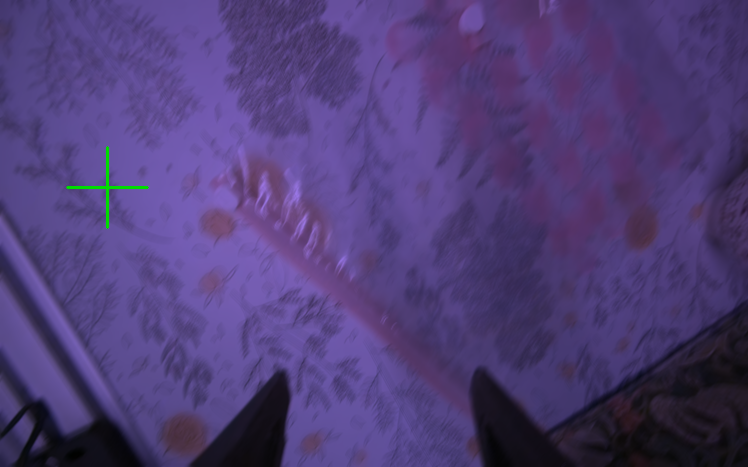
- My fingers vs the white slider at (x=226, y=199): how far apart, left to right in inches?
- Left 3.9 inches
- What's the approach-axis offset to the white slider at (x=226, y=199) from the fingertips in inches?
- Approx. 3.9 inches
